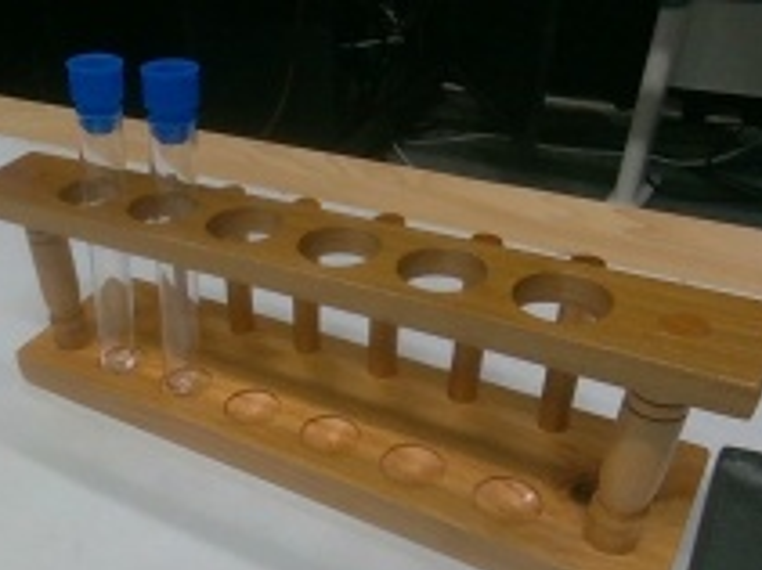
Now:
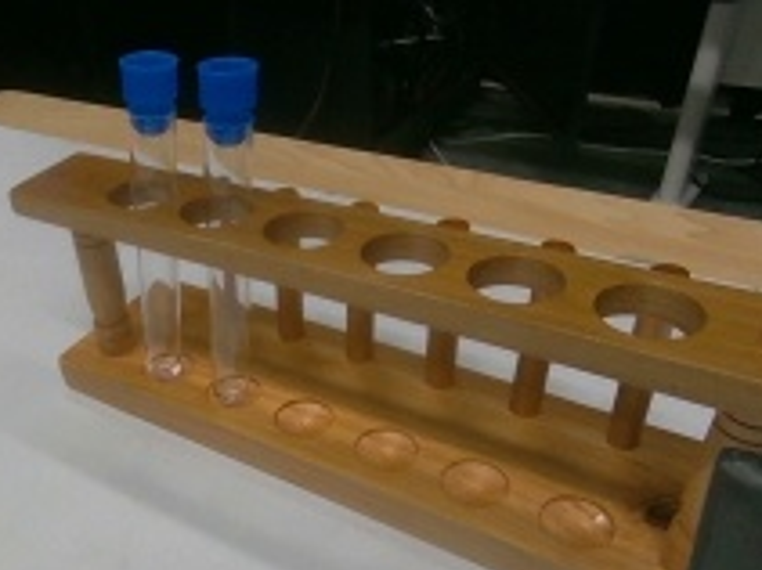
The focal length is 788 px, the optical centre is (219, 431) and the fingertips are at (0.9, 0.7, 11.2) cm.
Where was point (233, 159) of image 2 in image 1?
[177, 157]
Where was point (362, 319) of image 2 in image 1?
[308, 311]
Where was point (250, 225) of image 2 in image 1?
[194, 220]
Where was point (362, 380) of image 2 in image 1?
[310, 370]
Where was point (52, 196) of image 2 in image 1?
[4, 194]
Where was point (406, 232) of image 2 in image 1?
[341, 227]
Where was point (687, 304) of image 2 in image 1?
[598, 292]
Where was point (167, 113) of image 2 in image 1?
[114, 113]
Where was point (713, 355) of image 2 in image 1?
[618, 337]
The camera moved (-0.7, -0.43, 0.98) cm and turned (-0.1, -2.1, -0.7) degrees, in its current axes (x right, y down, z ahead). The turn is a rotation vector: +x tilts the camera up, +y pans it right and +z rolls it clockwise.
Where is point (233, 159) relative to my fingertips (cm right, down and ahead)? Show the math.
Match in image 1: (177, 157)
Lens distortion: small
Corrected for the turn = (177, 157) rotated by (0.1, 2.1, 0.7) degrees = (209, 155)
Parallax in x = 209 - 233 = -24 px
Pixels from centre = 209 - 219 = -10 px
Depth = (focal length * move right - pixels from centre * move ahead) / parallax = (788 * (-0.7) - (-10) * 0.98) / (-24) = (-551.6 - (-9.8)) / (-24) = -541.8 / (-24) = 22.6 cm
Right of the camera = (x - centre x) * depth / focal length = (233 - 219) * 22.6 / 788 = 0.4 cm
Down from the camera = (y - centre y) * depth / focal length = (159 - 431) * 22.6 / 788 = -7.8 cm
From the fingertips = (right, down, depth) - fingertips = (0.4, -7.8, 22.6) - (0.9, 0.7, 11.2) = (-0.5, -8.5, 11.4) cm
Between the fingers? no
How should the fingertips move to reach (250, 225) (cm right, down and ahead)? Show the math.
Match in image 1: (194, 220)
Lens distortion: small
Corrected for the turn = (194, 220) rotated by (0.1, 2.1, 0.7) degrees = (225, 219)
Parallax in x = 225 - 250 = -25 px
Pixels from centre = 225 - 219 = 6 px
Depth = (focal length * move right - pixels from centre * move ahead) / parallax = (788 * (-0.7) - 6 * 0.98) / (-25) = (-551.6 - 5.88) / (-25) = -557.48 / (-25) = 22.3 cm
Right of the camera = (x - centre x) * depth / focal length = (250 - 219) * 22.3 / 788 = 0.9 cm
Down from the camera = (y - centre y) * depth / focal length = (225 - 431) * 22.3 / 788 = -5.8 cm
From the fingertips = (right, down, depth) - fingertips = (0.9, -5.8, 22.3) - (0.9, 0.7, 11.2) = (0.0, -6.5, 11.1) cm
Between the fingers? no
